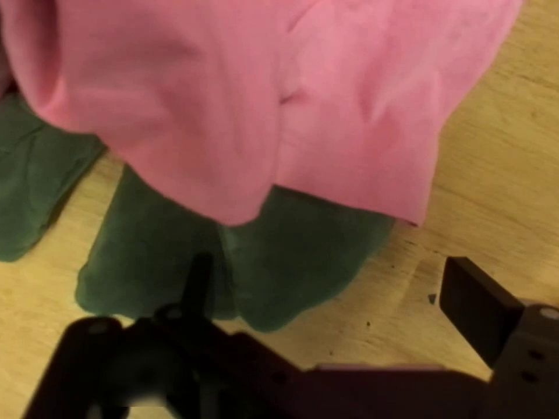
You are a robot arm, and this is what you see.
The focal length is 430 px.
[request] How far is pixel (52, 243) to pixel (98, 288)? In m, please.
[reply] 0.035 meters
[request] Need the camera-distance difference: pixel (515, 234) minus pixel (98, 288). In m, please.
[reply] 0.026 meters
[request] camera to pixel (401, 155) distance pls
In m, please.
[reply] 0.142 meters
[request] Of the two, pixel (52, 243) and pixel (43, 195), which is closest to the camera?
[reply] pixel (43, 195)
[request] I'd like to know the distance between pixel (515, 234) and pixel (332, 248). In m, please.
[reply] 0.080 meters
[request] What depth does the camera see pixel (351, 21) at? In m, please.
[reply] 0.130 meters
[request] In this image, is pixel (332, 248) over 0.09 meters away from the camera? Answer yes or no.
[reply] yes
